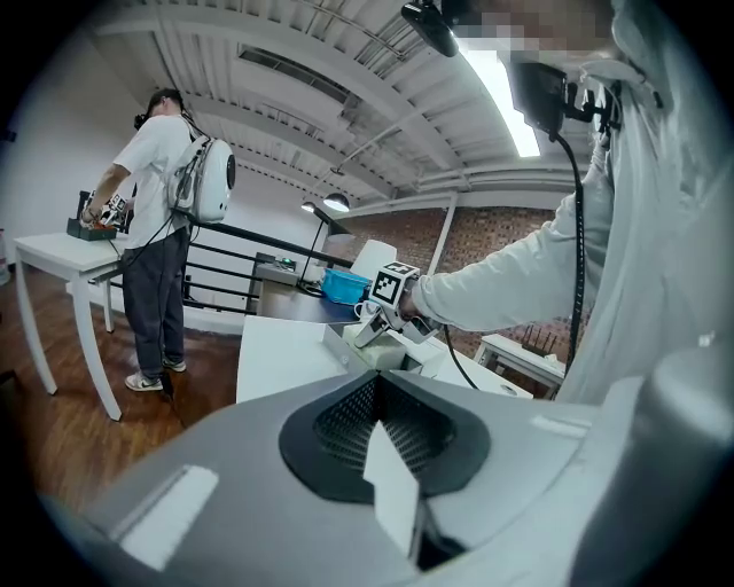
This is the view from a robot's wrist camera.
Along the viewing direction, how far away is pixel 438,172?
248.6 cm

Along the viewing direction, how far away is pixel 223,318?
140.9 cm

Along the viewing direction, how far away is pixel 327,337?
44.2 cm

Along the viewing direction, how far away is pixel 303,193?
470.0 cm

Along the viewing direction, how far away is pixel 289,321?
51.4 cm

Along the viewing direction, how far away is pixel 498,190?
195.9 cm

